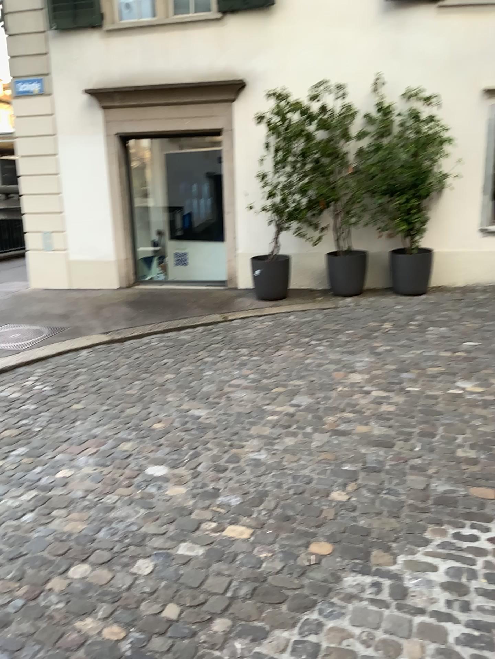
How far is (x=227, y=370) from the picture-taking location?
4.61 meters

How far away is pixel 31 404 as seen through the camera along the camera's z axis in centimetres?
420

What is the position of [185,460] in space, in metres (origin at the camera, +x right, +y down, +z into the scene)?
(-0.36, 0.76, 3.14)

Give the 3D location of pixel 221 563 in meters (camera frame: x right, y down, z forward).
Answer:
(-0.11, 0.97, 2.26)

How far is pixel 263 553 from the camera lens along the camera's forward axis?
7.55 ft

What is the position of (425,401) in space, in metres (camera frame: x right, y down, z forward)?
(1.21, 0.51, 3.75)

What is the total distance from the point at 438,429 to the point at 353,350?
1688 millimetres

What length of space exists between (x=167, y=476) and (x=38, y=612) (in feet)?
3.32

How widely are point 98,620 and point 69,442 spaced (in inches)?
63.8

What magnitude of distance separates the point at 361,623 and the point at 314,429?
5.13 feet

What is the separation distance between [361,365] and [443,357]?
718mm

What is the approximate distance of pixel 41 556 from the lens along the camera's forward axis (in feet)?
7.84

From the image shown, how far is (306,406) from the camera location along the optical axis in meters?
3.79

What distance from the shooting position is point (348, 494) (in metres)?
2.69

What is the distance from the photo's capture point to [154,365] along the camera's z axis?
4863 mm

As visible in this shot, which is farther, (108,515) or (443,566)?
(108,515)

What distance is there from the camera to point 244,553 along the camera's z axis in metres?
2.31

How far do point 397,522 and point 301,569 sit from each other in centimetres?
53

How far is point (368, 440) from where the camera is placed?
323 centimetres
